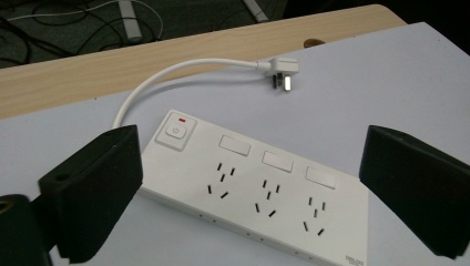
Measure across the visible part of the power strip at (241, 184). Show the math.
Physical span ≈ 20.9 cm
Opposite edges: (146, 148), (366, 232)
Span in the image = sqrt((366 - 146)^2 + (232 - 148)^2) = 235 px
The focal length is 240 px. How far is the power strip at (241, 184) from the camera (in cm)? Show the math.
Distance = focal length * physical span / span in the image = 240 * 20.9 / 235 = 21.3 cm
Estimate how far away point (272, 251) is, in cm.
21.3
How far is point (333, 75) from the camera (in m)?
0.342
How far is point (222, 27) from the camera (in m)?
1.382
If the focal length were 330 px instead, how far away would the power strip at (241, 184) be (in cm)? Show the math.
Distance = focal length * physical span / span in the image = 330 * 20.9 / 235 = 29.3 cm
